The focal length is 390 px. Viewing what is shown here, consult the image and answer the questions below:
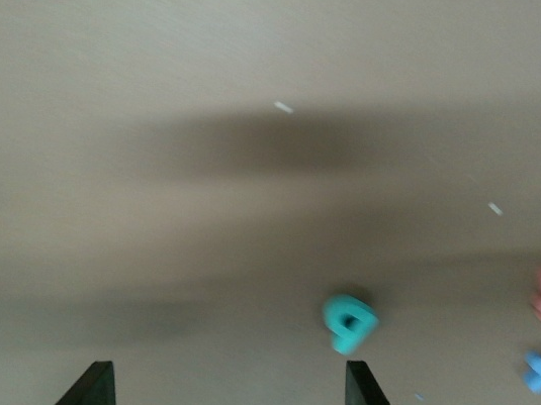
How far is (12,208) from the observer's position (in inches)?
7.86

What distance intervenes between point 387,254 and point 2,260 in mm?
213

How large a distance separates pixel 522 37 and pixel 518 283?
13.0cm

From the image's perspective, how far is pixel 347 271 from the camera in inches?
8.57

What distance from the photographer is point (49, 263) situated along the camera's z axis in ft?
0.69

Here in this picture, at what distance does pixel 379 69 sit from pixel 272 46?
0.166 feet

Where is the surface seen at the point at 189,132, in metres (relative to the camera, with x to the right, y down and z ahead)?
(-0.039, -0.034, 0.191)

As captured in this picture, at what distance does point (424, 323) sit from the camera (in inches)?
9.07

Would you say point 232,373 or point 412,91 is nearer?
point 412,91

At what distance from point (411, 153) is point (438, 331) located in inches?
4.39

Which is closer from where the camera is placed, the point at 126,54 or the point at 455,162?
the point at 126,54

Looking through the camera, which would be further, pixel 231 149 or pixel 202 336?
pixel 202 336

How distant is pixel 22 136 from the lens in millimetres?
189

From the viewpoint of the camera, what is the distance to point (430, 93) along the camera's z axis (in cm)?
18.9

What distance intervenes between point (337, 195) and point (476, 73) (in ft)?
0.28

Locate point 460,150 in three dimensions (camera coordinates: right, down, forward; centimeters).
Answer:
(9.4, -2.5, 19.9)

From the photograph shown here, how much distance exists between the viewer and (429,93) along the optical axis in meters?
0.19

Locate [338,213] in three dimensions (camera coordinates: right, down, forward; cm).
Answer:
(3.5, 0.6, 20.7)

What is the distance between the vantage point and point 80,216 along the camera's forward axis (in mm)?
202

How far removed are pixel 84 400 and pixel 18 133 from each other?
0.14 meters

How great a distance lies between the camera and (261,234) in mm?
209
